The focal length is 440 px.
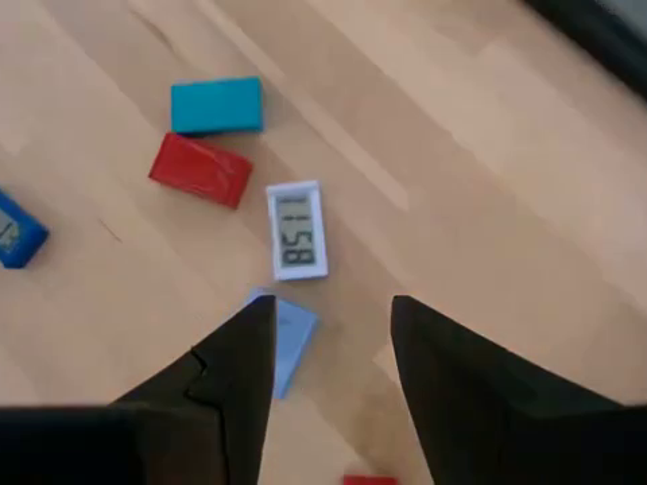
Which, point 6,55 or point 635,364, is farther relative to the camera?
point 6,55

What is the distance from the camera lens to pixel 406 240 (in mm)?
290

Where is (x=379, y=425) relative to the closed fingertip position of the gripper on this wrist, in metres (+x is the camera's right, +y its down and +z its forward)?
(0.030, 0.097, 0.168)

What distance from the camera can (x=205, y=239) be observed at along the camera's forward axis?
0.297 meters

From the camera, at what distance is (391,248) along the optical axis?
290mm

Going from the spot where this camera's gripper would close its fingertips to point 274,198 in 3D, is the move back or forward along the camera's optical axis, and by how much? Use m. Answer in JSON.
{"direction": "forward", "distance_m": 0.175}

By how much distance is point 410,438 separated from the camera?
0.904ft

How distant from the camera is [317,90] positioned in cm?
30.5

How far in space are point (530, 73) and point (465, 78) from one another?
42mm

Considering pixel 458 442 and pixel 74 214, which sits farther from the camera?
pixel 74 214

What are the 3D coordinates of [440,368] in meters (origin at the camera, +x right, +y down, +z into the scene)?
(0.021, 0.023, 0.080)

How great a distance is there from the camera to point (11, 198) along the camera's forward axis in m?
0.308

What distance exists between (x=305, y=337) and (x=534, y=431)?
212mm

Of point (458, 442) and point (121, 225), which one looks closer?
point (458, 442)

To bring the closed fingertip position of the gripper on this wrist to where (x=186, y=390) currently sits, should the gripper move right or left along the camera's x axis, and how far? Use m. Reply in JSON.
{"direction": "left", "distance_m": 0.024}

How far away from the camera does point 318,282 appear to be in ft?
0.950

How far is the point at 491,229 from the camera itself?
11.32 inches

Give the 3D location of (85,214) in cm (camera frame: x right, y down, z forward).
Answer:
(-17.1, -2.0, 30.4)

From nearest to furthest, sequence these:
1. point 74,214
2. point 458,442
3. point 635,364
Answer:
point 458,442 < point 635,364 < point 74,214

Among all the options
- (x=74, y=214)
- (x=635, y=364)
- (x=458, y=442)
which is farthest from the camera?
(x=74, y=214)

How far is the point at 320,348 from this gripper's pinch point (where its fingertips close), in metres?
0.182

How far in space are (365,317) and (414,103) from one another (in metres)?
0.147

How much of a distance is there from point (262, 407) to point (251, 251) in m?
0.214

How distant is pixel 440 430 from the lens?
8.1 centimetres

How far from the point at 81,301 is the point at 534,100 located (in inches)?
13.24

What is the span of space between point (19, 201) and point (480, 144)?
32.8 centimetres

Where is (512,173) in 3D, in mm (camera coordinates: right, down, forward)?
(122, -45, 291)
